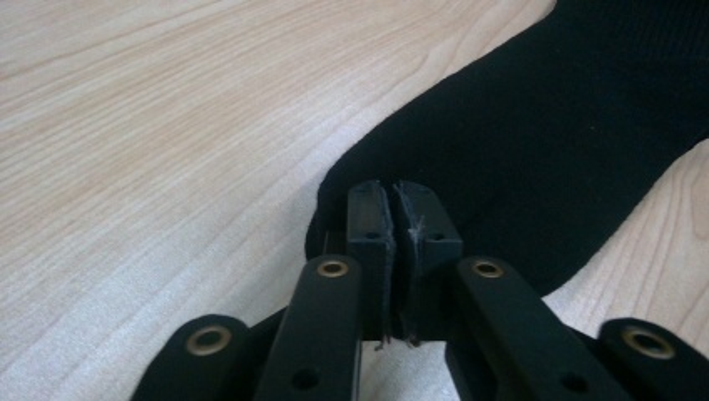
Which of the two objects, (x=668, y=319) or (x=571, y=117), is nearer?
(x=668, y=319)

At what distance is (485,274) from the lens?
2.74 inches

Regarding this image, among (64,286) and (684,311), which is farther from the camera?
(684,311)

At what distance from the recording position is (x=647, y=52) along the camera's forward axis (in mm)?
170

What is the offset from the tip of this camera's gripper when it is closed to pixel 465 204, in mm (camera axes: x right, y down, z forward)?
(26, -6, 2)

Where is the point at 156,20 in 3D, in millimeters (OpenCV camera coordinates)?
(-84, -76, 152)

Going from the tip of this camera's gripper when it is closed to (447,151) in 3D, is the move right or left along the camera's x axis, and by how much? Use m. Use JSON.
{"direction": "right", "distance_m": 0.022}

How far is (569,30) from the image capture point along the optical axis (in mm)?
177

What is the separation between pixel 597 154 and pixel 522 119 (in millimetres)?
31

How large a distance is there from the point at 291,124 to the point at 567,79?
125mm

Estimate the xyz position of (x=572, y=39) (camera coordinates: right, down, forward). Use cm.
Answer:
(10.6, -7.9, 17.5)

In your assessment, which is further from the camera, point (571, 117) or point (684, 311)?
point (571, 117)

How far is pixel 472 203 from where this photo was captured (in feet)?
0.381

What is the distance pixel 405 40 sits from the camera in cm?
16.7

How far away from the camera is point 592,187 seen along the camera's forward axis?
0.424ft

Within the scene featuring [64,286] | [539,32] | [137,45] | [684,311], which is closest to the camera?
[64,286]

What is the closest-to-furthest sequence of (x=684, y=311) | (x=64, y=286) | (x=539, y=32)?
(x=64, y=286) < (x=684, y=311) < (x=539, y=32)

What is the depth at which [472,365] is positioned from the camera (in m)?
0.068

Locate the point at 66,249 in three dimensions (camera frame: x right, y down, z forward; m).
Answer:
(-0.086, 0.015, 0.107)

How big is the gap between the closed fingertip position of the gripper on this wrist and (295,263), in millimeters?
31

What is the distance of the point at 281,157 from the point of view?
0.130 meters

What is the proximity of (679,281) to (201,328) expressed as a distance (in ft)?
0.520

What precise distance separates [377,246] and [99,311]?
83mm

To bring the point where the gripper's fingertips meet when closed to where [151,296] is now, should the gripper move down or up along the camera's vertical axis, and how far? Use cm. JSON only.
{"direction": "down", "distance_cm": 2.0}

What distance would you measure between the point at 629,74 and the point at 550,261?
120 millimetres

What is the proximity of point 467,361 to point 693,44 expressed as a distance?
19.8 cm

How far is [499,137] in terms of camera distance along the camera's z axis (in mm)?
133
